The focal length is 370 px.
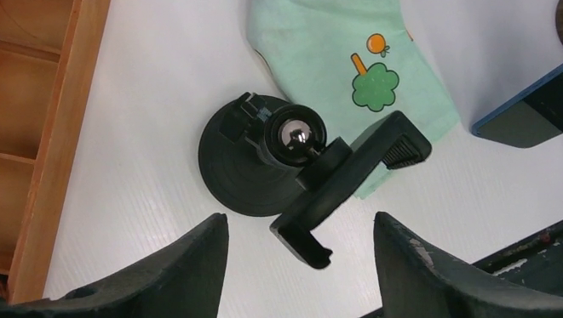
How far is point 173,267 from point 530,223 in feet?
1.394

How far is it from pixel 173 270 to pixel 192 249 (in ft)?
0.046

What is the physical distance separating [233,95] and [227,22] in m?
0.069

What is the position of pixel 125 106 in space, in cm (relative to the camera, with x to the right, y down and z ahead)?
(-13.9, -4.6, 33.9)

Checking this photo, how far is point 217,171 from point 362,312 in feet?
0.661

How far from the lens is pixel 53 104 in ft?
0.938

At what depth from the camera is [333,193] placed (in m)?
0.143

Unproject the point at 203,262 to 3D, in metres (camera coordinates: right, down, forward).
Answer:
(-0.023, 0.031, 0.111)

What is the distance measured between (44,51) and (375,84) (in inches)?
11.04

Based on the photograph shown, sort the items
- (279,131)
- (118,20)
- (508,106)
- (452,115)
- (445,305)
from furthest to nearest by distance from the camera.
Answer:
(452,115) → (118,20) → (508,106) → (279,131) → (445,305)

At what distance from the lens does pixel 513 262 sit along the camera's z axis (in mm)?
383

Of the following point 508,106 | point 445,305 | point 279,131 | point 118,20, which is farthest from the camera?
point 118,20

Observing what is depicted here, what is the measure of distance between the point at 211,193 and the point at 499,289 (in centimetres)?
28.8

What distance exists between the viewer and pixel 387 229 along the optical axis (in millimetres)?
119

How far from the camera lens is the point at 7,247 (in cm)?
32.1

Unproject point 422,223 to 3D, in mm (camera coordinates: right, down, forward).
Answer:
(146, 67, 370)

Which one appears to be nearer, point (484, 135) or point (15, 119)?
point (15, 119)

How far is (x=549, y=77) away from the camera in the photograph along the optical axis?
273 mm

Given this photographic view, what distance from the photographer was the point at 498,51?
38.6 cm

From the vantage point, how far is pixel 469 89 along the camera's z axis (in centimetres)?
38.0

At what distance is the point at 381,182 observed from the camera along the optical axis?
356 millimetres

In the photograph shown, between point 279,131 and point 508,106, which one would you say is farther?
point 508,106

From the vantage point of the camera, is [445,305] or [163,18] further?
[163,18]
